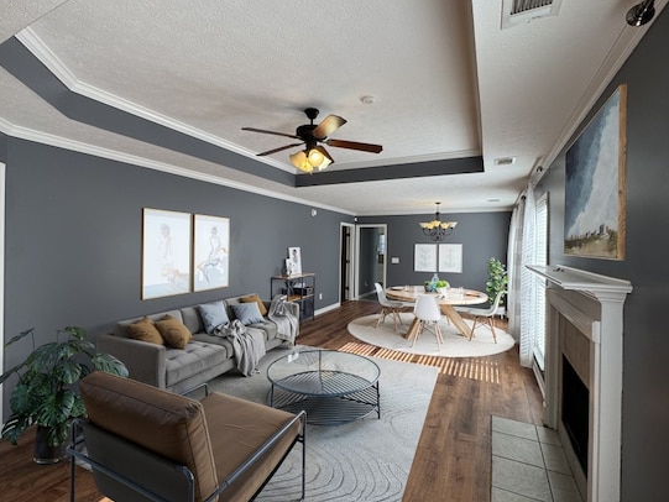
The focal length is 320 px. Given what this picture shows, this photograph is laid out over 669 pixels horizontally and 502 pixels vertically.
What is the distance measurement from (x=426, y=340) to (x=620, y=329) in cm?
391

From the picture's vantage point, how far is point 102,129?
2.53 m

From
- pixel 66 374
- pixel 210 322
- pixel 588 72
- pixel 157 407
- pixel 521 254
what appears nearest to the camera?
pixel 157 407

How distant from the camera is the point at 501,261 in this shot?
7.18 m

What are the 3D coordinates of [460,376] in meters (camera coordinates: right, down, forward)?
(1.51, 1.50, 3.83)

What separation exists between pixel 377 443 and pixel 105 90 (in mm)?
3460

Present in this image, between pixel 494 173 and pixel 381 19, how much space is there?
2.89m

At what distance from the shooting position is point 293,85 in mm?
2316

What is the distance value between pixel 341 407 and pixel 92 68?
3321 millimetres

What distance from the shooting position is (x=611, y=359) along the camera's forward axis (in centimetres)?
149

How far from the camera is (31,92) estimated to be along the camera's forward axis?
1.93 meters

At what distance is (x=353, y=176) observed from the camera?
454 centimetres

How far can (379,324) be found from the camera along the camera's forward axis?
6.15 m

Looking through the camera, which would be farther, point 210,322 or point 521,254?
point 521,254

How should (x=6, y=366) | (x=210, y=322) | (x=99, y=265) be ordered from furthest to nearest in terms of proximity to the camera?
(x=210, y=322) > (x=99, y=265) > (x=6, y=366)

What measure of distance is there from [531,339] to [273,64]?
4.29m

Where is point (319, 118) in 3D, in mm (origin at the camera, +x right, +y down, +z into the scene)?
(-137, -1221, 2873)

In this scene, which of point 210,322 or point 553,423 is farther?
point 210,322

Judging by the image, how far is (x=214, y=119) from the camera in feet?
9.69

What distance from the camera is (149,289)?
3.59 metres

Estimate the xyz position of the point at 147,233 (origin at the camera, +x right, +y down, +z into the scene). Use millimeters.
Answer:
(-2109, -207, 3564)

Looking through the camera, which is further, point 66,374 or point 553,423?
point 553,423

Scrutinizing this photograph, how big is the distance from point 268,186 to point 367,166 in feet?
5.10
